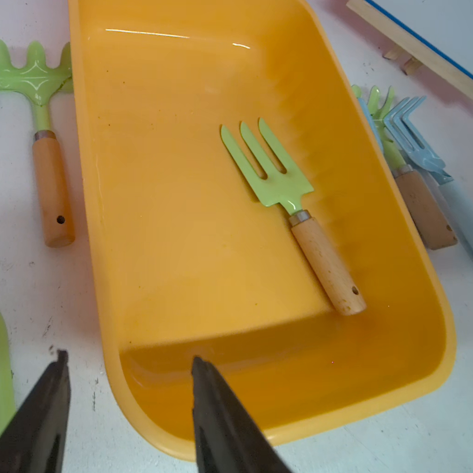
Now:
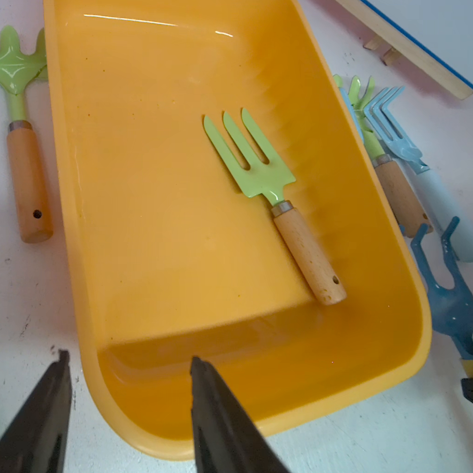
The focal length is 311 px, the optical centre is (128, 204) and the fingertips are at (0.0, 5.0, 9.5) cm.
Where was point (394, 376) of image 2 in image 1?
[416, 388]
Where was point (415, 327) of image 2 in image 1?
[438, 340]
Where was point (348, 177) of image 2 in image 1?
[367, 187]
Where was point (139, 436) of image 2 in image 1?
[162, 438]
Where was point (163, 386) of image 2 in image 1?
[181, 390]
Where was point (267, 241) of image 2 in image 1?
[285, 250]
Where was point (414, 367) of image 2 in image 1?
[438, 380]
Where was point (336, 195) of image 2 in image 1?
[355, 205]
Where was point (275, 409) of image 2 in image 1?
[291, 417]
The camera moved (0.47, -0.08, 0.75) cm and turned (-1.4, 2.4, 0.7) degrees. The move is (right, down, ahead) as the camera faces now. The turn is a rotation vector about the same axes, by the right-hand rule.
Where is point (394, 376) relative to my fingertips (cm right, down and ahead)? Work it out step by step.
Same point in image 1: (416, 388)
Lens distortion: small
Corrected for the turn = (416, 388) rotated by (1.4, -2.4, -0.7) degrees = (391, 368)
Shift in y = 368 − 376 = -8 px, too small to triangulate
Depth ≈ 19.1 cm
Right of the camera ≈ 16.4 cm
Down from the camera ≈ 9.9 cm
Offset = (right, down, depth) − fingertips = (16.4, 9.9, 19.1) − (0.0, 5.0, 9.5) = (16.4, 4.9, 9.6) cm
Between the fingers? no
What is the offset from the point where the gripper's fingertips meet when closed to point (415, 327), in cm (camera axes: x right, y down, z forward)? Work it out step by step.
Same point in image 1: (438, 340)
Lens distortion: small
Corrected for the turn = (438, 340) rotated by (1.4, -2.4, -0.7) degrees = (412, 322)
Shift in y = 322 − 327 = -5 px, too small to triangulate
Depth ≈ 21.4 cm
Right of the camera ≈ 19.8 cm
Down from the camera ≈ 8.0 cm
Offset = (right, down, depth) − fingertips = (19.8, 8.0, 21.4) − (0.0, 5.0, 9.5) = (19.8, 3.0, 11.9) cm
Between the fingers? no
